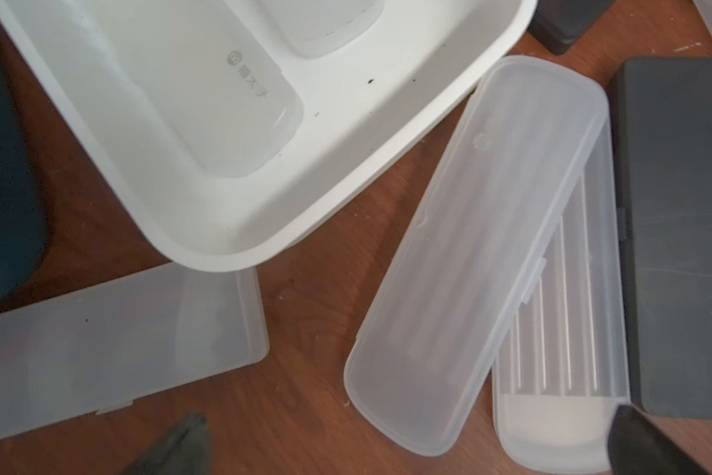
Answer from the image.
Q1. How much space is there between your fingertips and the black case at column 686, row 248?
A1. ~21.3cm.

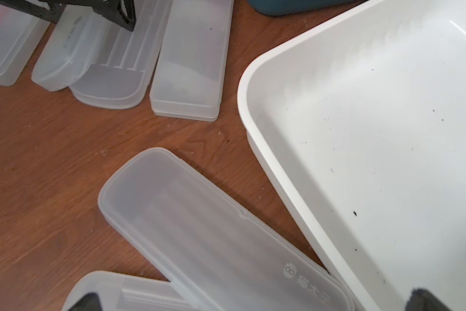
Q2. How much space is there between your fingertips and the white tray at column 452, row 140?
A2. ~31.5cm.

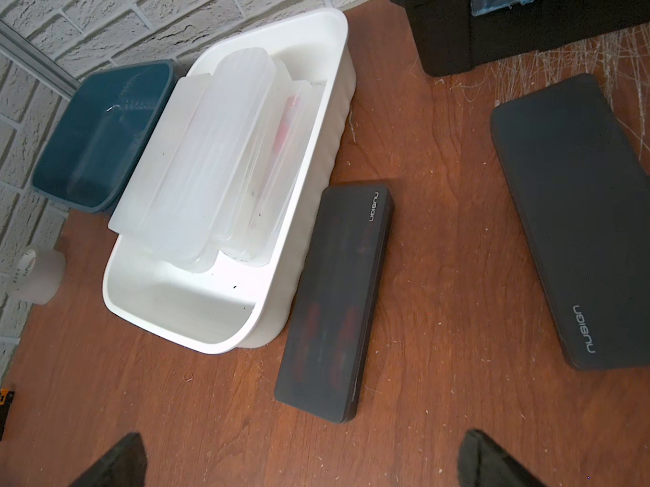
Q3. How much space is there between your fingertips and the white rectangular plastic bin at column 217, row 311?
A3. ~29.2cm.

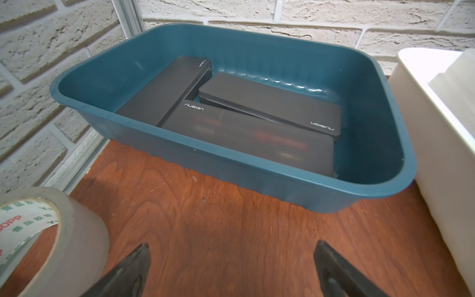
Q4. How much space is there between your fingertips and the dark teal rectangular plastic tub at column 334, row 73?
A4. ~29.2cm.

